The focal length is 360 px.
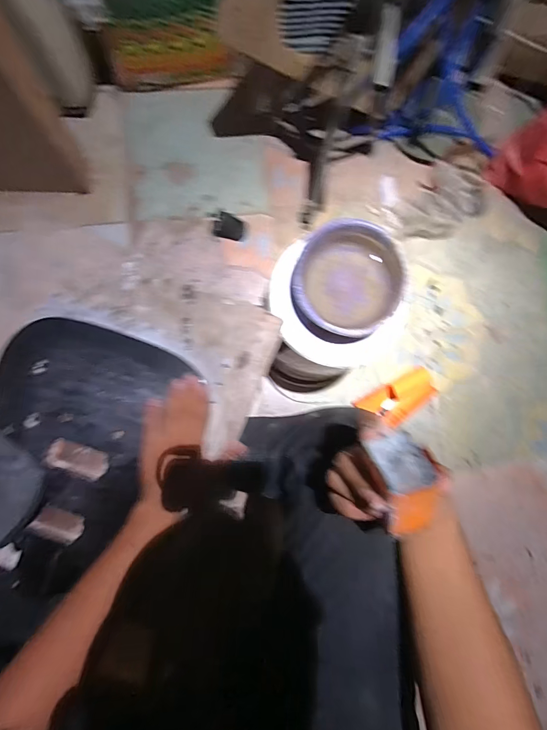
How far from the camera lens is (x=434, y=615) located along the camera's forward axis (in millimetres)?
331

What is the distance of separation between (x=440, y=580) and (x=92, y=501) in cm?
42.4

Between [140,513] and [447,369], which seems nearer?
[140,513]

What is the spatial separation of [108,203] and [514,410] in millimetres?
1269

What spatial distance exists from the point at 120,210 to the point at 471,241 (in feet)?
3.347

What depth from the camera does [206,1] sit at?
793 mm

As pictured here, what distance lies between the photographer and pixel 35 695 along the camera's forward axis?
0.314 metres

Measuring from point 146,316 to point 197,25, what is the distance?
786 millimetres

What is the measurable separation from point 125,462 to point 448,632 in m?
0.404

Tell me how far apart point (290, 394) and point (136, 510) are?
1.933 feet

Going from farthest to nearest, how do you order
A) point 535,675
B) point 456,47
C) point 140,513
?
point 535,675, point 456,47, point 140,513

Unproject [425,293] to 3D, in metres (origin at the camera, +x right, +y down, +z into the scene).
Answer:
(0.443, -0.212, 1.048)

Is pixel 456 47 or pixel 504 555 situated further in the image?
pixel 504 555

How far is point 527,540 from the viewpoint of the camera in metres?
1.008

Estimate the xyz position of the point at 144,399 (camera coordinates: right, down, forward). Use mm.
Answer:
(-180, 47, 492)

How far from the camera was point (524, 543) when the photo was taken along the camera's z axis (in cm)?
100.6

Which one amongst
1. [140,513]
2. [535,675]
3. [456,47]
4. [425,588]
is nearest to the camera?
[425,588]

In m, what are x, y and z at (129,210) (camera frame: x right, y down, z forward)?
(-0.395, -0.424, 0.965)

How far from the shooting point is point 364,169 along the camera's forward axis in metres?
1.060

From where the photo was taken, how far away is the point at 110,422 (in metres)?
0.490

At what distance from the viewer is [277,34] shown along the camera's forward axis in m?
0.737

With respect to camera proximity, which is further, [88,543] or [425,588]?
[88,543]

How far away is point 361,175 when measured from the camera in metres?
1.061
